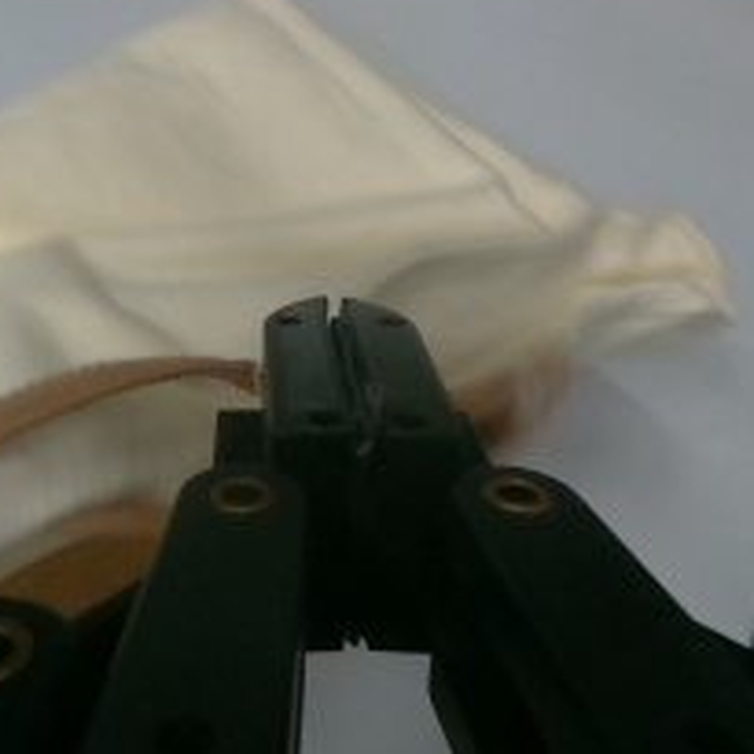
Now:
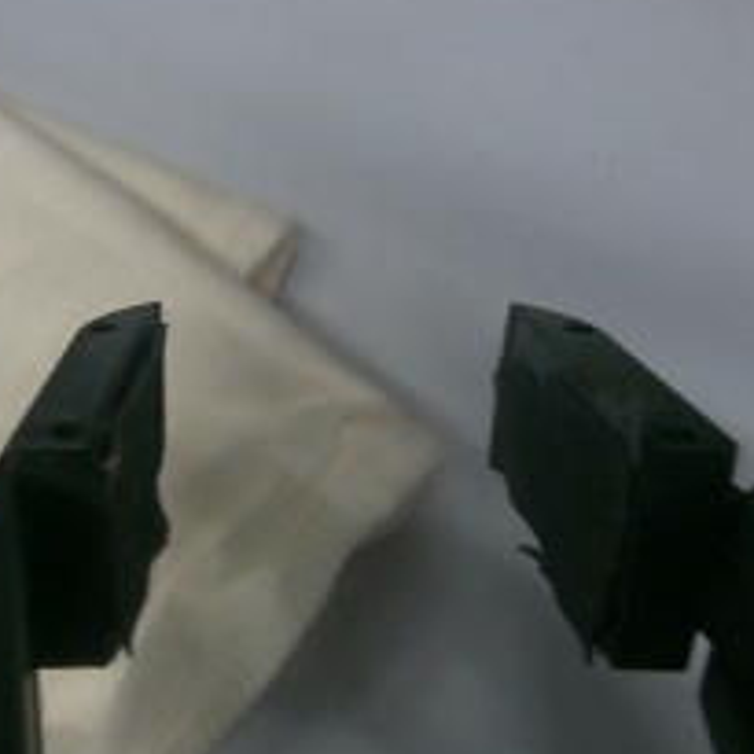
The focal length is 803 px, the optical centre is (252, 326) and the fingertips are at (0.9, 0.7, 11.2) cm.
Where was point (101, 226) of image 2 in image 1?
[423, 144]
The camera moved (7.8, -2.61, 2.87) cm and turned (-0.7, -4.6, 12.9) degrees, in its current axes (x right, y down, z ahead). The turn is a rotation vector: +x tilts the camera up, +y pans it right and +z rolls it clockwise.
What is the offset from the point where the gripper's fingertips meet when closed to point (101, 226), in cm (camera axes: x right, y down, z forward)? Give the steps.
Same point in image 1: (423, 144)
Lens distortion: small
Without the rotation = (423, 144) rotated by (0.7, 4.6, -12.9) degrees = (444, 89)
Shift in x = 444 - 101 = 343 px
Pixels from centre = 444 - 252 = 192 px
Depth = (focal length × move right - pixels from centre × move ahead) / shift = (803 × 7.8 - 192 × 2.87) / 343 = (6263.4 - 551.04) / 343 = 5712.36 / 343 = 16.7 cm
Right of the camera = (x - centre x) × depth / focal length = (101 - 252) × 16.7 / 803 = -3.1 cm
Down from the camera = (y - centre y) × depth / focal length = (226 - 326) × 16.7 / 803 = -2.1 cm
From the fingertips = (right, down, depth) - fingertips = (-3.1, -2.1, 16.7) - (0.9, 0.7, 11.2) = (-4.0, -2.8, 5.5) cm
Between the fingers? no
